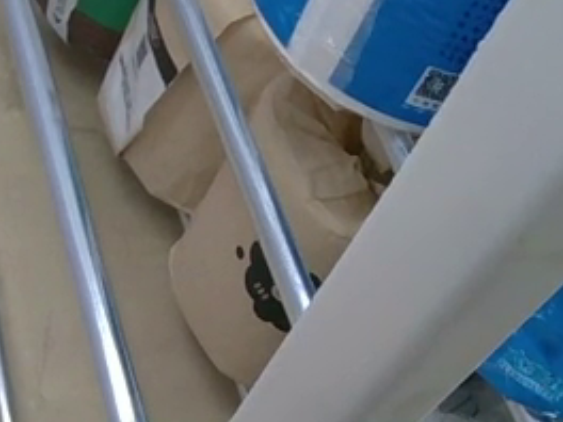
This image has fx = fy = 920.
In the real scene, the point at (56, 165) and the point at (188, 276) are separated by 18cm, point to point.
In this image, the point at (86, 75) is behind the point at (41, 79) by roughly 27cm.
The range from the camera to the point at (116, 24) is 51cm.
